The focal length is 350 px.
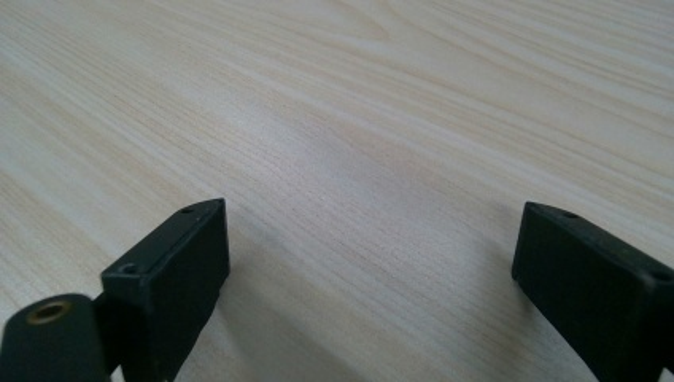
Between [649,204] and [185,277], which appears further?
[649,204]

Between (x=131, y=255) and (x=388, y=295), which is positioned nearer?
(x=131, y=255)

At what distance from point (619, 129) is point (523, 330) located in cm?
8.7

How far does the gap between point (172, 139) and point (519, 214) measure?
0.398ft

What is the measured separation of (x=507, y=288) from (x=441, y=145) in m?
0.052

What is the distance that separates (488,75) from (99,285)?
0.155m

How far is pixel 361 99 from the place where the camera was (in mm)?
133

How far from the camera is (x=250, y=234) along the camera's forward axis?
0.107m

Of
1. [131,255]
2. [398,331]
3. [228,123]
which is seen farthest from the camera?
[228,123]

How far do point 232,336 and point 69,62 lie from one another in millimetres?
134

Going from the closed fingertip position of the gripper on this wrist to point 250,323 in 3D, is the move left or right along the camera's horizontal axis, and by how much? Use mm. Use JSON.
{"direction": "left", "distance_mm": 32}

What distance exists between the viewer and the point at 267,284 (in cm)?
9.9

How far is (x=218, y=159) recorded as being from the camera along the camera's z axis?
4.72 inches

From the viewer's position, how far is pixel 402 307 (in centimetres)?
9.7

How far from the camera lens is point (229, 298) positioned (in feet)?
0.320

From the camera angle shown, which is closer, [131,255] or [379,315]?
[131,255]

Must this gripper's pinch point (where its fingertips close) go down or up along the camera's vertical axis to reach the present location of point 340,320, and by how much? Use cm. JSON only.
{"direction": "down", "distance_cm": 2.9}

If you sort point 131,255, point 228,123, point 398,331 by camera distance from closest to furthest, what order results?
1. point 131,255
2. point 398,331
3. point 228,123

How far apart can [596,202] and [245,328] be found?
11.7 cm

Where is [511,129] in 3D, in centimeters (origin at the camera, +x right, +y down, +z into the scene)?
(6.4, -2.2, 12.7)

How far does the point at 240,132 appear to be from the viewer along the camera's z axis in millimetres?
125

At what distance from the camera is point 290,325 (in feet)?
0.309

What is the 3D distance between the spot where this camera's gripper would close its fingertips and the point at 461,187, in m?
0.034

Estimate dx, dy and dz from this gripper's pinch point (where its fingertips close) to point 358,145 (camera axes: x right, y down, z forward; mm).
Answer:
(-1, -23, 11)

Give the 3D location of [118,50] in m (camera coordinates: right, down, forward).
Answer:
(-0.093, -0.060, 0.146)

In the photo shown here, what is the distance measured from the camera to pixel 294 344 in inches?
3.61

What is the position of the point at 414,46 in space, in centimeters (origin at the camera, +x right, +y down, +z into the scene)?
(3.3, -6.2, 14.8)
